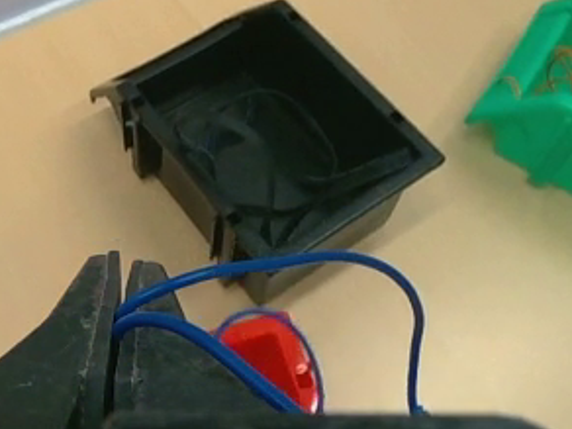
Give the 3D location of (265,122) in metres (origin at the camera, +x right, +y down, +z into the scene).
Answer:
(-0.015, -0.061, 0.510)

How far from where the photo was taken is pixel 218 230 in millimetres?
404

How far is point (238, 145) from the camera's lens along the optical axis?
49.8 cm

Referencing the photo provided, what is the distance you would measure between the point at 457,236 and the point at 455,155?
5.9 cm

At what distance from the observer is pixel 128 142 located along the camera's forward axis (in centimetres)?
45.4

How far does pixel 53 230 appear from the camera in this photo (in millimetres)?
457

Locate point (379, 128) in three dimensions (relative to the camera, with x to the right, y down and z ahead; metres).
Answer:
(0.050, -0.049, 0.442)

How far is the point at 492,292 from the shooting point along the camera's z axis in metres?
0.478

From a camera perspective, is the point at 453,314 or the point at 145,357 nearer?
the point at 145,357

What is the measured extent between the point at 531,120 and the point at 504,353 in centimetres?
13.6

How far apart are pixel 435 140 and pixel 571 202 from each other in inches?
3.56

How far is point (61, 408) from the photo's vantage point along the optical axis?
0.075 meters

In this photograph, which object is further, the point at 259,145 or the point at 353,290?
the point at 259,145

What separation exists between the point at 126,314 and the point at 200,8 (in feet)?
1.576

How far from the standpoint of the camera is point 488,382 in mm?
450

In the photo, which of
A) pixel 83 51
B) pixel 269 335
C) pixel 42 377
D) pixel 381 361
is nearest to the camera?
pixel 42 377

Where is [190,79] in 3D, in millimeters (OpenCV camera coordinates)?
(-62, -88, 495)

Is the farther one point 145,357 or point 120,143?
point 120,143

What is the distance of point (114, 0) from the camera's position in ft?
1.812

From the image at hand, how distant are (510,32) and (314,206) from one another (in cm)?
23.3

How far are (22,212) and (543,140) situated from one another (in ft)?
1.044

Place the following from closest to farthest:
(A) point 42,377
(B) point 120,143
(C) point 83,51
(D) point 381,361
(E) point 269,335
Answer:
(A) point 42,377, (E) point 269,335, (D) point 381,361, (B) point 120,143, (C) point 83,51

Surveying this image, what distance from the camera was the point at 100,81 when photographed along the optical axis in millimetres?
515
